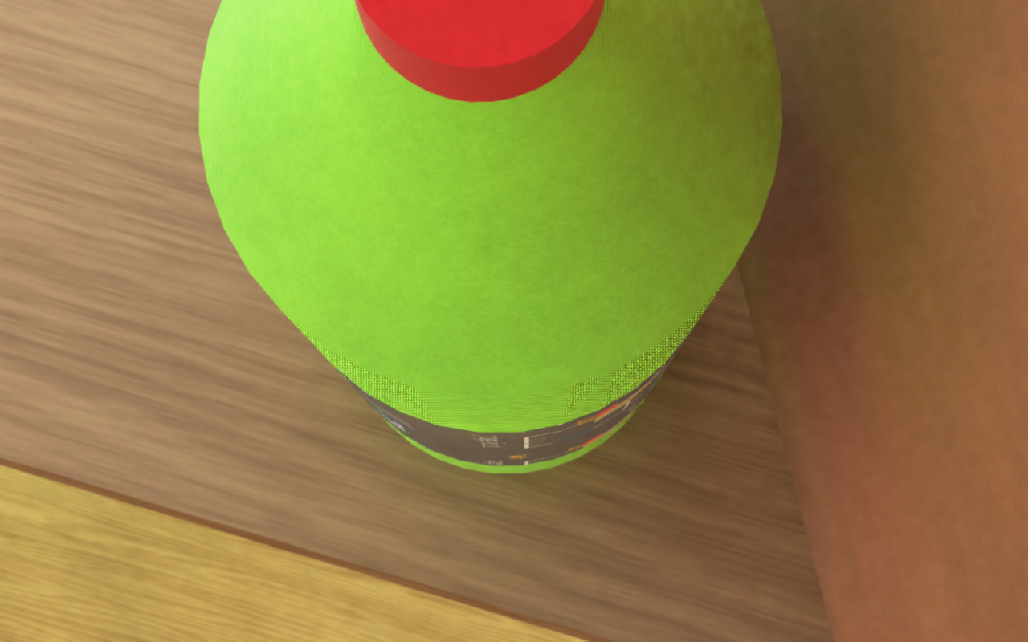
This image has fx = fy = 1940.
Does the surface at x=381, y=94 or the surface at x=414, y=335 sit farther from the camera?
=> The surface at x=414, y=335, it's more distant.
How far apart are the surface at x=793, y=420 and the surface at x=414, y=335 in real space, point to point? Measure in metres. A rough figure will do.
=> I'd say 0.23 meters.
Estimate the camera's range to the surface at x=2, y=475. Measure in metres. A rough figure will do.
=> Around 1.21 meters.
